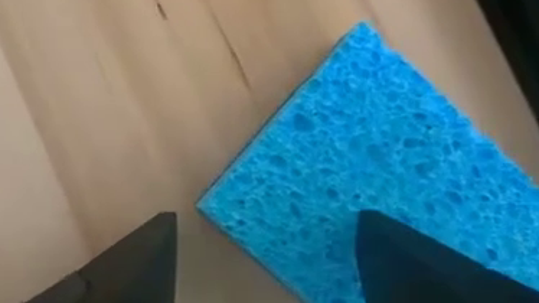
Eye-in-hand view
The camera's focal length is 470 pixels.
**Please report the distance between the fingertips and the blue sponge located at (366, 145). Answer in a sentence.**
The gap between the jaw tips and the blue sponge located at (366, 145) is about 1.2 inches.

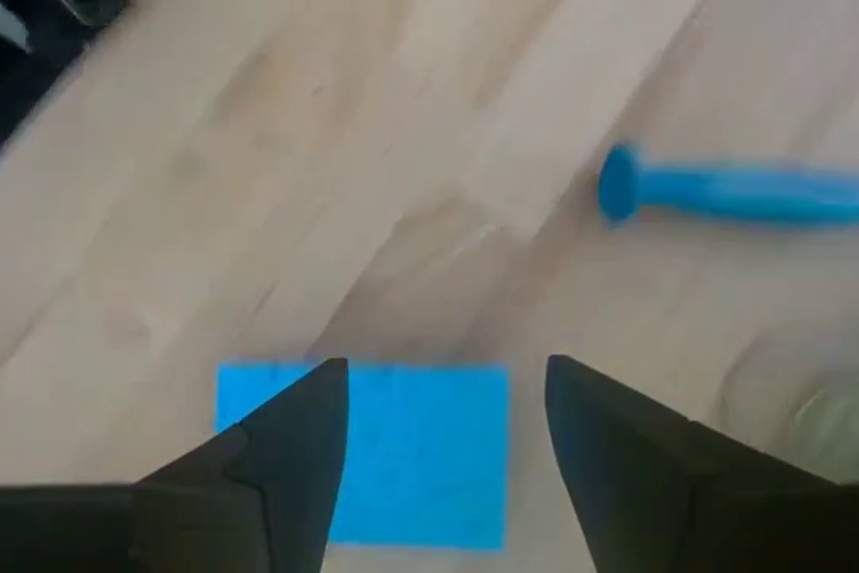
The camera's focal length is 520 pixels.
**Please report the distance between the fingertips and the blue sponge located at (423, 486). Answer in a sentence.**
The gap between the jaw tips and the blue sponge located at (423, 486) is about 3.4 inches.

